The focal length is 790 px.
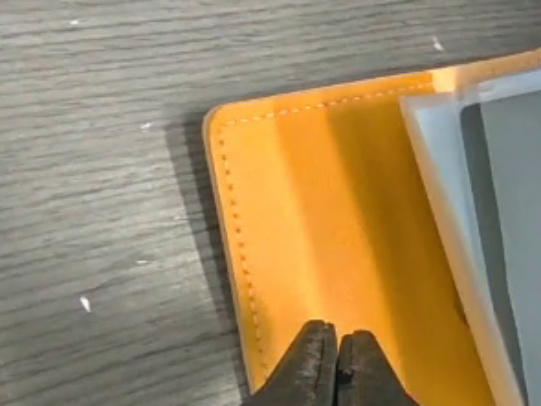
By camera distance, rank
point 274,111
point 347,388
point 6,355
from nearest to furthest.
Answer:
point 347,388 → point 6,355 → point 274,111

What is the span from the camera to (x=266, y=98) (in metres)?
0.17

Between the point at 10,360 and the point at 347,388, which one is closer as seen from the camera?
the point at 347,388

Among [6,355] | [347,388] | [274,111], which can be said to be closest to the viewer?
[347,388]

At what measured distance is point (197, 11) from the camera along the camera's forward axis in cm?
16.9

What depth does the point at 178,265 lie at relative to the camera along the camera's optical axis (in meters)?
0.16

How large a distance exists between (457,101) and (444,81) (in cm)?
1.2

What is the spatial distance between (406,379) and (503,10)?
0.325 ft

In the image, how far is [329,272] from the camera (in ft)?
0.58

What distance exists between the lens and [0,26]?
15.3 centimetres

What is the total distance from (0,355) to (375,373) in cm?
7.3

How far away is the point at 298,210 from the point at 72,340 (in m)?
0.05

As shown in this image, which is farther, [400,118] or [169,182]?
[400,118]

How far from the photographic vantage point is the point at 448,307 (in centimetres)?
19.2

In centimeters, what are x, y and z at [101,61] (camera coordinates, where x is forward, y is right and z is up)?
(16.0, -3.2, 2.7)

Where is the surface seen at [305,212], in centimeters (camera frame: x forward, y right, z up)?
(17.5, 0.8, -0.2)

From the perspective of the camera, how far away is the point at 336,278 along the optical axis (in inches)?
7.00

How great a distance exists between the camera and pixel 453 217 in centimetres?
18.0

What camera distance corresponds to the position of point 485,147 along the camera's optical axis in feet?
0.59

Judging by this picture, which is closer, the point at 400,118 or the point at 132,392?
the point at 132,392

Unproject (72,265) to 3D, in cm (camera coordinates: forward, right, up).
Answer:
(15.5, -3.7, -1.2)

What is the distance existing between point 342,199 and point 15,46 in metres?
0.07

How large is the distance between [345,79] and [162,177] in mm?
50
